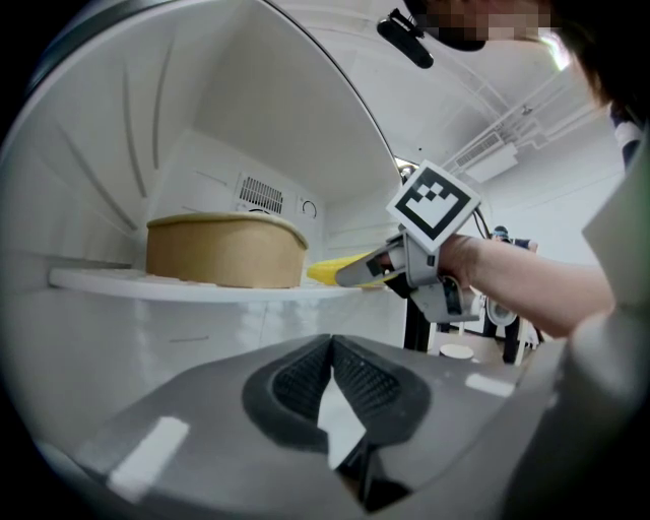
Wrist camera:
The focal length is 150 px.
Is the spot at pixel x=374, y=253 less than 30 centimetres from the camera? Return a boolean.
True

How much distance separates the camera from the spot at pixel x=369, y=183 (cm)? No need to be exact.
32

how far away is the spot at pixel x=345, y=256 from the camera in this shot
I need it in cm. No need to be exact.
35

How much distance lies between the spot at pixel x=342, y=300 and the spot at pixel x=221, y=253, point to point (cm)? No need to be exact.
29

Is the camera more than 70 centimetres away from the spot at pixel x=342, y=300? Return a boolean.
False

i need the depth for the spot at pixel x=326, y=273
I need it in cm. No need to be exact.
25

